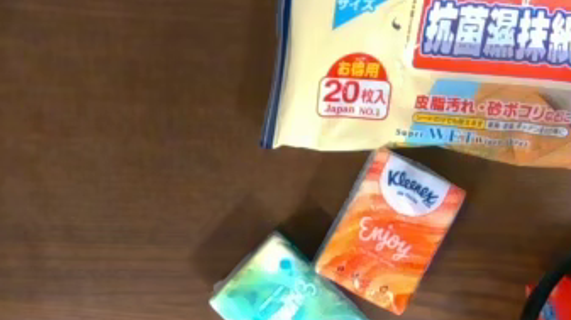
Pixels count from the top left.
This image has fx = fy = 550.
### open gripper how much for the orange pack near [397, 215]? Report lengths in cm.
5.3 centimeters or so.

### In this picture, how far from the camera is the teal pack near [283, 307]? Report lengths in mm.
Roughly 293 millimeters from the viewpoint.

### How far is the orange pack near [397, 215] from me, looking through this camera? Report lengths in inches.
That's 11.3 inches.

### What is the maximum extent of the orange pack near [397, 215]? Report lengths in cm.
7.5 centimeters.

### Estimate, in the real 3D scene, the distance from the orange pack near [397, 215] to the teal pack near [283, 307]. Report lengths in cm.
Straight line: 7.7 centimeters.

